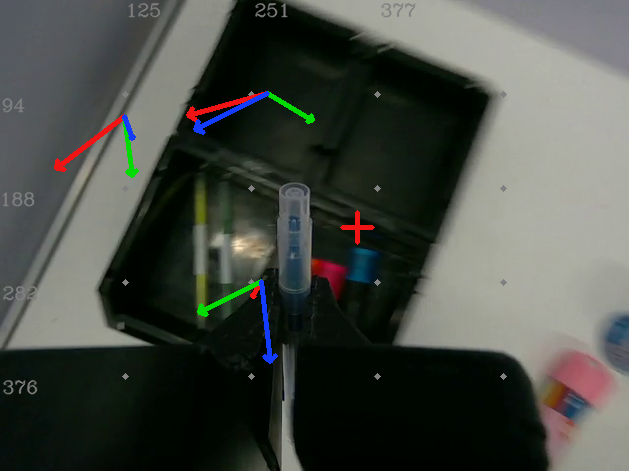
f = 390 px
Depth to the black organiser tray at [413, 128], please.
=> 40.3 centimetres
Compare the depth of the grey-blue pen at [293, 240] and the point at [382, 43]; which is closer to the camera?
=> the grey-blue pen at [293, 240]
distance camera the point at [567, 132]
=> 41.0 centimetres
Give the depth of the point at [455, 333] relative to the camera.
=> 38.9 centimetres
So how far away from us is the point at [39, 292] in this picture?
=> 38.0 centimetres
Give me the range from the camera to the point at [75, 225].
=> 38.7 centimetres
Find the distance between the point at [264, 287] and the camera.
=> 12.3 centimetres
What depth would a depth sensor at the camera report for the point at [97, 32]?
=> 37.8 centimetres
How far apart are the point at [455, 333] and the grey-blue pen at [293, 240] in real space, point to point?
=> 33.5 centimetres
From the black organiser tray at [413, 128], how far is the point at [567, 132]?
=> 16.8 centimetres
